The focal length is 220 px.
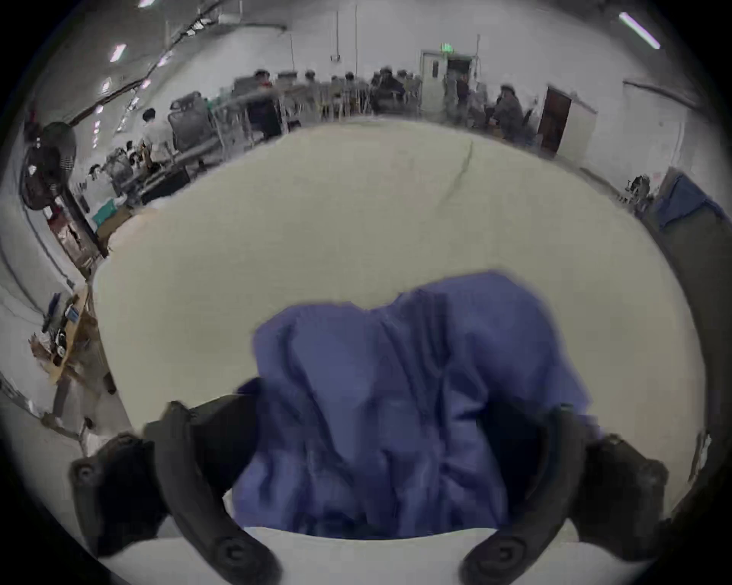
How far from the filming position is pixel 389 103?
3223 millimetres

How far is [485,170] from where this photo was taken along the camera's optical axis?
404 mm

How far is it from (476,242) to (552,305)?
0.388ft

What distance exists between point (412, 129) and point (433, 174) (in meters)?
0.479

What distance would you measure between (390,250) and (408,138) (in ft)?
1.732

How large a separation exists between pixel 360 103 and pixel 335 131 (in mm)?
4548

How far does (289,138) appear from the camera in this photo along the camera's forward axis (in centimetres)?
61.3

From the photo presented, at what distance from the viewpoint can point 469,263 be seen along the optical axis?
0.219 metres

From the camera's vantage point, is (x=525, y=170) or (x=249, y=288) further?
(x=525, y=170)

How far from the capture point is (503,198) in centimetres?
31.9

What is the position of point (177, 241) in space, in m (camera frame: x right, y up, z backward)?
(-0.323, 0.089, -0.273)

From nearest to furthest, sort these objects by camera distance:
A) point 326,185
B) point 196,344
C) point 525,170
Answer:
point 196,344
point 326,185
point 525,170

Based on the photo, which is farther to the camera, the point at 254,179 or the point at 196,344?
the point at 254,179

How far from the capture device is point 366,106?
348.9cm

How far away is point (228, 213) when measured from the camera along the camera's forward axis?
0.303 meters

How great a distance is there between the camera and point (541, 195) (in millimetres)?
352

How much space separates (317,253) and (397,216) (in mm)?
117

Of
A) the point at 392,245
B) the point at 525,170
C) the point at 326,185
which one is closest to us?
the point at 392,245

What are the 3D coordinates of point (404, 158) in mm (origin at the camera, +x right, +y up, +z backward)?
(85, 300, -418)

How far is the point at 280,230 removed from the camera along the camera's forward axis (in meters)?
0.262

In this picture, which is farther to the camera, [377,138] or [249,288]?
[377,138]

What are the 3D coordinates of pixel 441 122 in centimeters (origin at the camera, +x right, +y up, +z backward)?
(137.5, 312.5, -300.8)

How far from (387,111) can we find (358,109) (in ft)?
2.245
